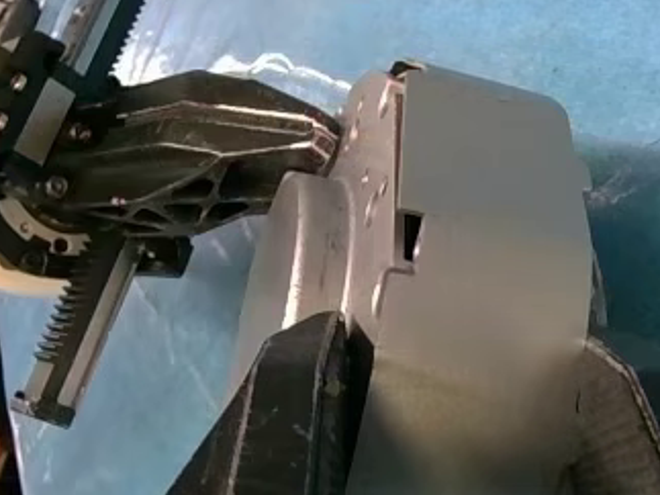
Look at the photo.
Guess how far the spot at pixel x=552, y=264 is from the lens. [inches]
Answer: I'd estimate 3.5 inches.
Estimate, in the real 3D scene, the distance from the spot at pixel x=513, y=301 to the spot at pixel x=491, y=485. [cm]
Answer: The distance is about 2.0 centimetres.
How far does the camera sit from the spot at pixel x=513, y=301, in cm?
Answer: Estimated at 8.6 centimetres.
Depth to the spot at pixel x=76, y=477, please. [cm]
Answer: 30.1 centimetres or so.
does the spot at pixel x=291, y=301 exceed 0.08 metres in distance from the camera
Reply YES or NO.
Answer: YES
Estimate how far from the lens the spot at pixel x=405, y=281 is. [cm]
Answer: Maybe 8.6 centimetres.
